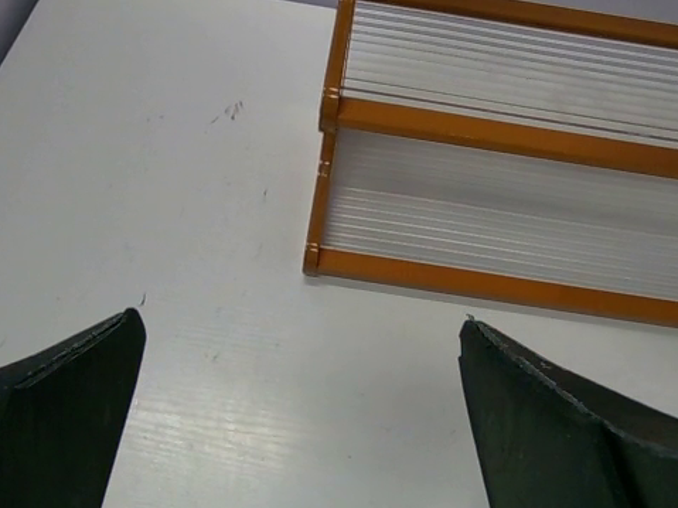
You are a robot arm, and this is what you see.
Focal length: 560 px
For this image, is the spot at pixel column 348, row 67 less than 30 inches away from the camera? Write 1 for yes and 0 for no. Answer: 1
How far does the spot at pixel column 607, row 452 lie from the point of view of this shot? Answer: about 2.9 inches
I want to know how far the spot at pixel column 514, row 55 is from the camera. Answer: about 16.4 inches
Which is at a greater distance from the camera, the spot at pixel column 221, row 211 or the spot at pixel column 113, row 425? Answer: the spot at pixel column 221, row 211
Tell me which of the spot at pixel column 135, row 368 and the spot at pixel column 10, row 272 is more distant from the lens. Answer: the spot at pixel column 10, row 272
